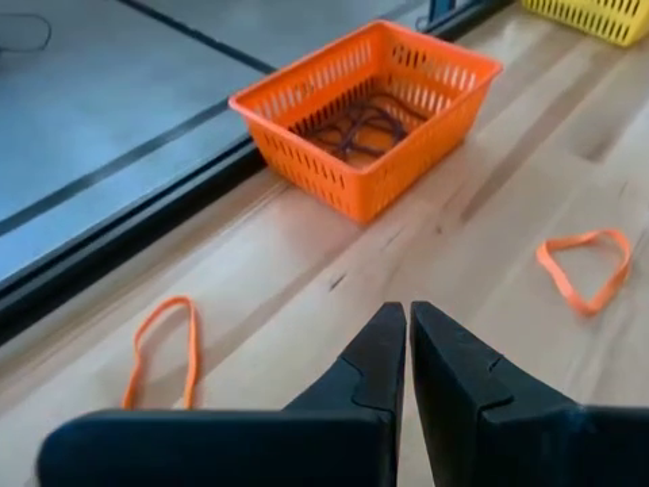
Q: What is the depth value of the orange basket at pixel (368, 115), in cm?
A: 34.3 cm
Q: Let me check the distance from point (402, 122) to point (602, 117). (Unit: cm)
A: 16.5 cm
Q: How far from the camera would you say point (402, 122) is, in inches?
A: 13.2 in
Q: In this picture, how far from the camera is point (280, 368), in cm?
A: 21.9 cm
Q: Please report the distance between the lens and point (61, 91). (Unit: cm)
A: 211.2 cm
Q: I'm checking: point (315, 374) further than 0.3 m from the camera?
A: No
